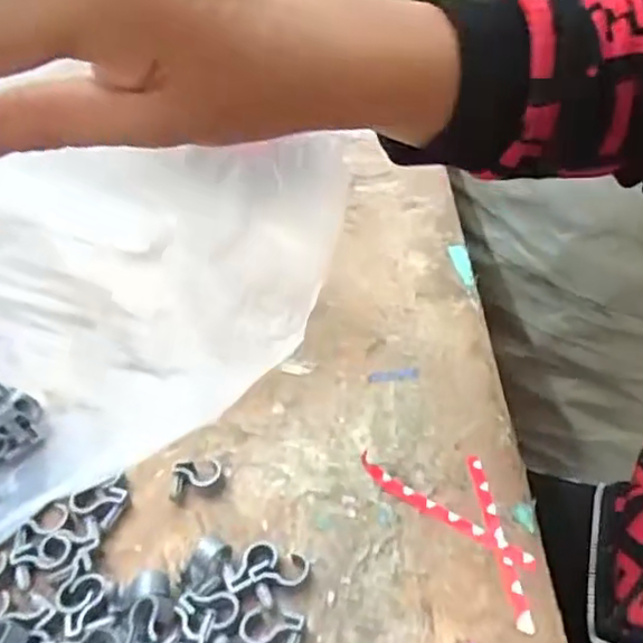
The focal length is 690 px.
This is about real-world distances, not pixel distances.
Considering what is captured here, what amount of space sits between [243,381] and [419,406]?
0.096m

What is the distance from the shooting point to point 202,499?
1.138 ft

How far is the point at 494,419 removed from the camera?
0.361 m

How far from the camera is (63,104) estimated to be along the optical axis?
0.695 ft

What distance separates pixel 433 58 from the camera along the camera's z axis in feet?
0.797

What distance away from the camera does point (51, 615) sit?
30.6 cm

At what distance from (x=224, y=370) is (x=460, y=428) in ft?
0.426

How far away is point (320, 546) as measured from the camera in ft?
1.059

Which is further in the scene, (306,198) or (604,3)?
(306,198)

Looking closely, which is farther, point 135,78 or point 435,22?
point 435,22

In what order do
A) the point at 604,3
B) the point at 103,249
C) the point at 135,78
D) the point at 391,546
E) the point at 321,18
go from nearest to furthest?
the point at 135,78
the point at 321,18
the point at 604,3
the point at 391,546
the point at 103,249

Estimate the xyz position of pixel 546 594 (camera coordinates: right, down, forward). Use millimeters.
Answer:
(98, 119, 295)

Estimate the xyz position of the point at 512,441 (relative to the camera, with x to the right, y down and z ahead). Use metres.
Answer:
(0.100, 0.063, 0.353)

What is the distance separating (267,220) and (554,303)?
1.082 ft

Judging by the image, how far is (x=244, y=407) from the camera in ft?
1.263

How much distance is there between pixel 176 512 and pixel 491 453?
158 millimetres

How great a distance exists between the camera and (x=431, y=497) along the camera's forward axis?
1.100 feet

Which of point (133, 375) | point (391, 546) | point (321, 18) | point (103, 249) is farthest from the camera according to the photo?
point (103, 249)

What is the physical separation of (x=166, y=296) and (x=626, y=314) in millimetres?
397

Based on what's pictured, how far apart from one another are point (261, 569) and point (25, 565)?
0.105 metres

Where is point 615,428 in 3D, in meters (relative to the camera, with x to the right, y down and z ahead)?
(0.300, 0.110, 0.677)

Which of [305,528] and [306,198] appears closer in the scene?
[305,528]

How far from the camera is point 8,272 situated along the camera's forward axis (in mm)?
460
